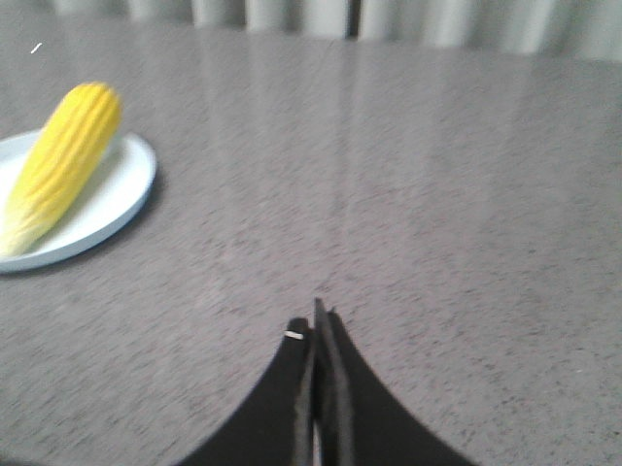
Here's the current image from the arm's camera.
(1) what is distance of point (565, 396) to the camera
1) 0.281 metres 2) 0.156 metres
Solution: 1)
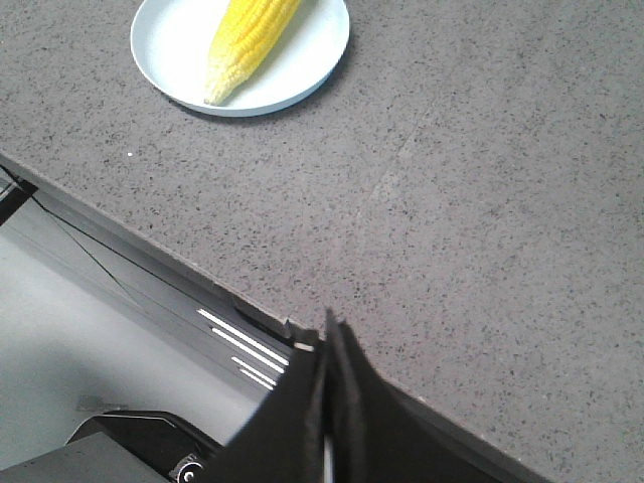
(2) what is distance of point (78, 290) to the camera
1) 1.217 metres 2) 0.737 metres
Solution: 1)
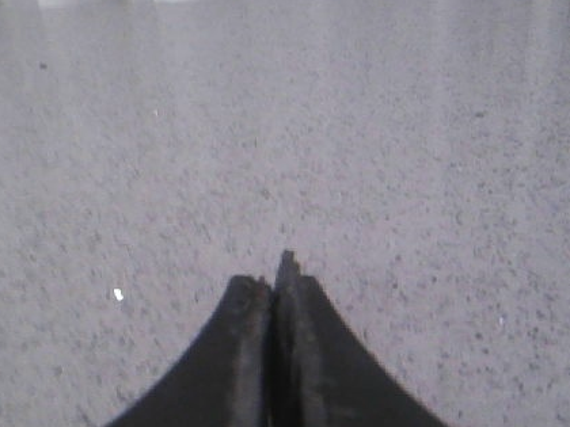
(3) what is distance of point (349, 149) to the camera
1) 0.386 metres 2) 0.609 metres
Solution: 1)
